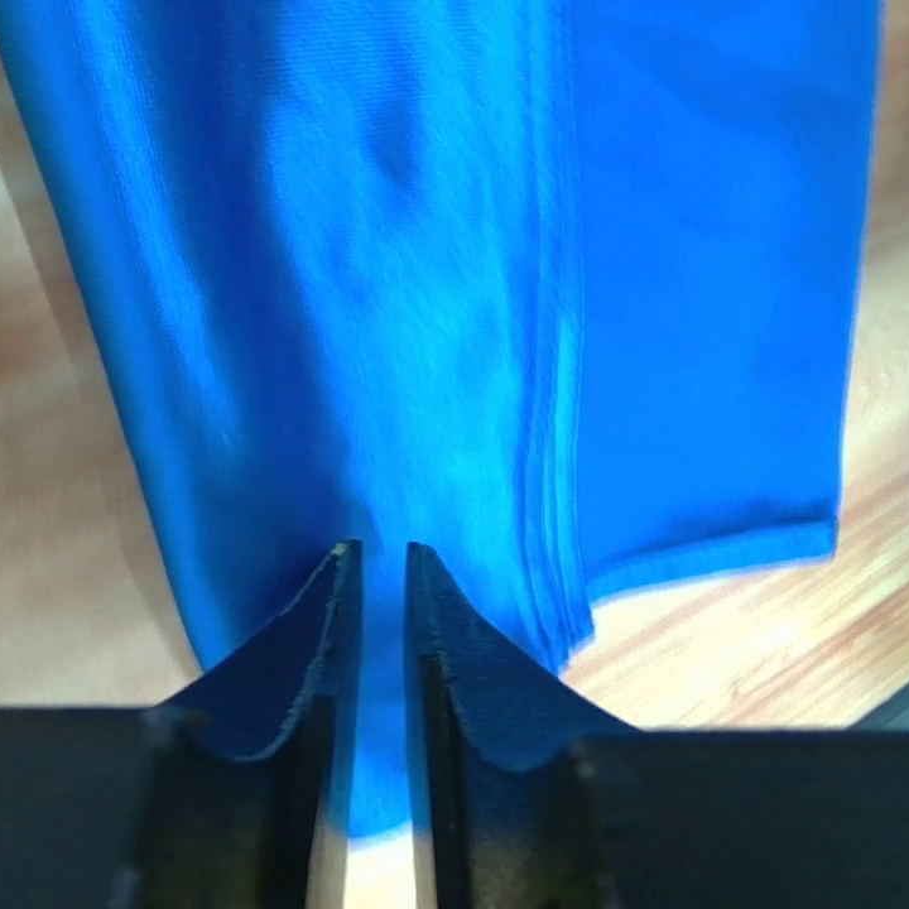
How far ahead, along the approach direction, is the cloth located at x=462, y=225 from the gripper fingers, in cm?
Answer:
4.1cm.
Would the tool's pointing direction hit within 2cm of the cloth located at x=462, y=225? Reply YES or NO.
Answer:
NO.
